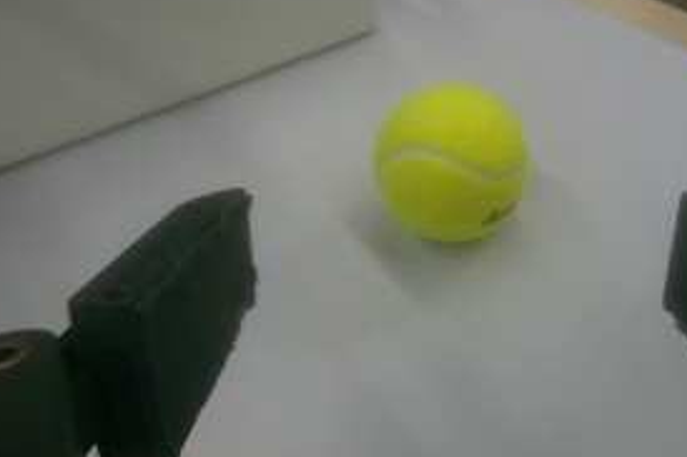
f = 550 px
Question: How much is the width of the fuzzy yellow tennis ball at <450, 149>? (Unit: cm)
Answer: about 6.3 cm

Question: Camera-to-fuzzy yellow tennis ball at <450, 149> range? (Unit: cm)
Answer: about 20.9 cm

